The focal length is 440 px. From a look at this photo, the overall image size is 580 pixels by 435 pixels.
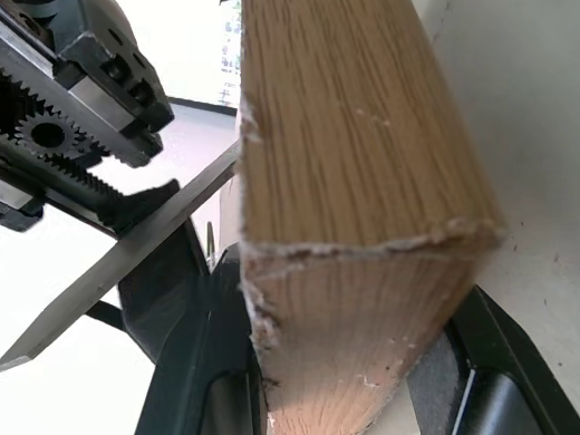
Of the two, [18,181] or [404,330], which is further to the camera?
[18,181]

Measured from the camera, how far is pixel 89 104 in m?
0.117

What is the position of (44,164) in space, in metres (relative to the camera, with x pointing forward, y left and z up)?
(0.126, 0.071, 0.015)

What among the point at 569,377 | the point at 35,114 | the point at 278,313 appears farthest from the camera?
the point at 35,114

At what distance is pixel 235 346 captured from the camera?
0.211 ft

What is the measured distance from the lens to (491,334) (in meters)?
0.070

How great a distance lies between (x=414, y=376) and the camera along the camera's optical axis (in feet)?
0.273

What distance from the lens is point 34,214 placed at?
130 mm

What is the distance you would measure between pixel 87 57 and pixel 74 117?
0.72 inches

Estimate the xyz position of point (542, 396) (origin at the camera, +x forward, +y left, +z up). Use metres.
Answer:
(0.063, -0.037, -0.027)

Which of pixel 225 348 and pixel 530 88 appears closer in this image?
pixel 225 348

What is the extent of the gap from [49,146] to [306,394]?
9.9 cm

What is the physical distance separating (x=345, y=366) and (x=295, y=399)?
18 millimetres

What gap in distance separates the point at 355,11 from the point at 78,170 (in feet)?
0.332

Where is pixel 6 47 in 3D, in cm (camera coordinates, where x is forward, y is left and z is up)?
(10.5, 6.8, 4.1)

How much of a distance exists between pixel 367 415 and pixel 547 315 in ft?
0.148

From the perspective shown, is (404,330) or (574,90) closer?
(404,330)

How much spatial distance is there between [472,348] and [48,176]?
0.399 ft

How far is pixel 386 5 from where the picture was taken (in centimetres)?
7.2

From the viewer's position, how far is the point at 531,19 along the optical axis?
0.344 feet

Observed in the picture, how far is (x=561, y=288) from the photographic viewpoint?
87 mm

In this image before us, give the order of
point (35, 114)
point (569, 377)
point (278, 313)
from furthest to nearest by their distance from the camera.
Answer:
1. point (35, 114)
2. point (569, 377)
3. point (278, 313)

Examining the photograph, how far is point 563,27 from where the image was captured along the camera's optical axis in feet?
0.315
